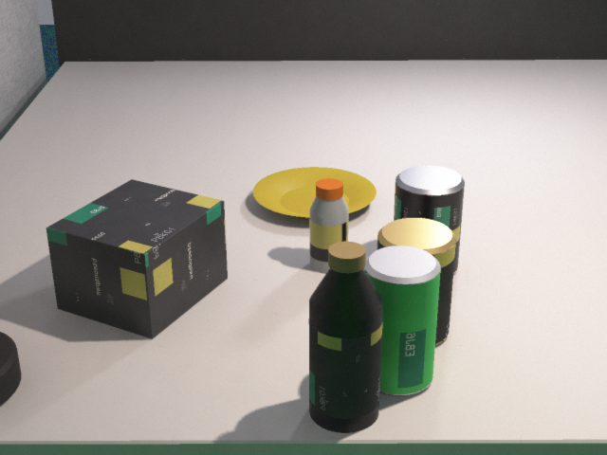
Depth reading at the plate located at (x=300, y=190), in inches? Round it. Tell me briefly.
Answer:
Roughly 48 in.
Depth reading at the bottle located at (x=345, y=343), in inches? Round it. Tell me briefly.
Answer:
Roughly 29 in.
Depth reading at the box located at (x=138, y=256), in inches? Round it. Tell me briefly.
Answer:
Roughly 35 in.
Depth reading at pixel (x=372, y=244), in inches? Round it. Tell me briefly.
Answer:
Roughly 43 in.
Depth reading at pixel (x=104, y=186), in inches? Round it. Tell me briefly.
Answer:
Roughly 49 in.
